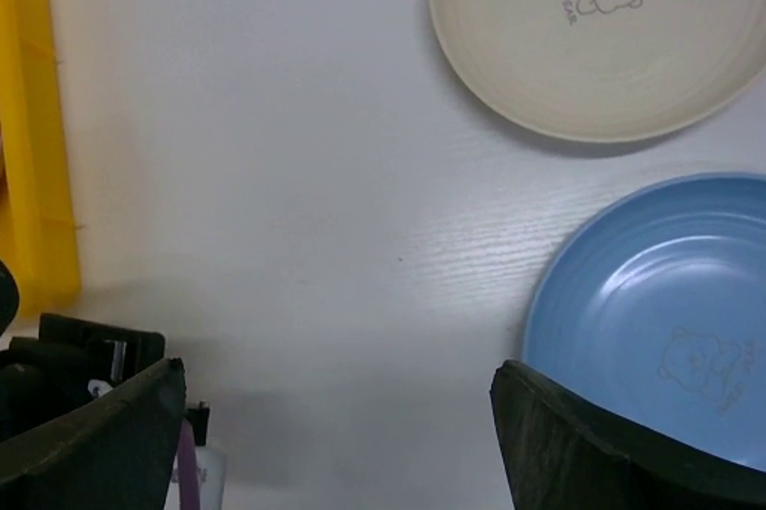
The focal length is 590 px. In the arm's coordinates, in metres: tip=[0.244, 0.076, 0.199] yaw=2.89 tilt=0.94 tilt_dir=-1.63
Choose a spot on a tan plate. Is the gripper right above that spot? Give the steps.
Tan plate: pixel (595, 30)
Going straight down, the gripper lands at: (431, 339)
Gap right in the image ≈ 0.098 m
Gap up in the image ≈ 0.177 m
Image right, in the arm's axes = (cos(yaw), sin(yaw)) = (cos(2.89), sin(2.89)) = (-0.969, 0.249)
Image up, in the arm's axes = (-sin(yaw), cos(yaw)) = (-0.249, -0.969)
Move = gap right × image right + gap up × image up = 0.098 × (-0.969, 0.249) + 0.177 × (-0.249, -0.969) = (-0.139, -0.147) m
Goal = tip + move = (0.244, 0.076) + (-0.139, -0.147) = (0.105, -0.071) m
Length of the move = √((-0.139)² + (-0.147)²) = 0.202 m
Lined up (within 0.02 m)? 0.202 ≥ 0.02, so no
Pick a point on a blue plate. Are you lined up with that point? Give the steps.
Blue plate: pixel (674, 307)
Going straight down, the gripper lands at: (431, 339)
Gap right in the image ≈ 0.134 m
Gap up in the image ≈ 0.017 m
Image right, in the arm's axes = (cos(yaw), sin(yaw)) = (cos(2.89), sin(2.89)) = (-0.969, 0.249)
Image up, in the arm's axes = (-sin(yaw), cos(yaw)) = (-0.249, -0.969)
Move = gap right × image right + gap up × image up = 0.134 × (-0.969, 0.249) + 0.017 × (-0.249, -0.969) = (-0.134, 0.017) m
Goal = tip + move = (0.244, 0.076) + (-0.134, 0.017) = (0.110, 0.093) m
Length of the move = √((-0.134)² + 0.017²) = 0.135 m
Lined up (within 0.02 m)? 0.135 ≥ 0.02, so no
